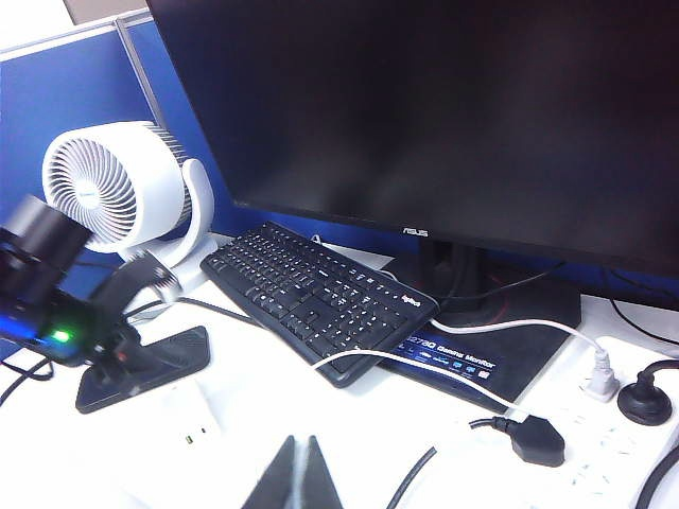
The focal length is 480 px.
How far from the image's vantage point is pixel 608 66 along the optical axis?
306mm

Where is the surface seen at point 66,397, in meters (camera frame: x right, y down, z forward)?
(-0.360, 0.186, 0.624)

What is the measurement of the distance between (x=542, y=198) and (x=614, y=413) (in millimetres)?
186

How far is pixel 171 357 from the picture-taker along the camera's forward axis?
24.51 inches

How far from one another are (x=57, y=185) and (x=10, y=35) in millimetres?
958

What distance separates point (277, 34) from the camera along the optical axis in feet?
1.49

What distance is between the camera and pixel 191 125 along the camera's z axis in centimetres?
87.4

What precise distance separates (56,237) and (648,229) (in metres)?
0.46

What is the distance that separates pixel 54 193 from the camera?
749 millimetres

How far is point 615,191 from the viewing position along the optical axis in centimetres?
35.1

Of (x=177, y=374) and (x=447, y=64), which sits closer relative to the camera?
(x=447, y=64)

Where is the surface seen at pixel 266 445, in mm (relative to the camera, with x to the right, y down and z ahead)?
(-79, 194, 485)

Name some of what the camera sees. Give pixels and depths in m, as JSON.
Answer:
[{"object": "white fan", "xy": [117, 186], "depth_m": 0.758}]

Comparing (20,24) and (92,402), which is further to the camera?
(20,24)

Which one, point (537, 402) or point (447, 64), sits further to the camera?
point (537, 402)

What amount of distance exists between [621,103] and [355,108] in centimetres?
22.0

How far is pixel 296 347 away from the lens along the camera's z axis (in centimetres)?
56.2

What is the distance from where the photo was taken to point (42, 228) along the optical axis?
1.284ft
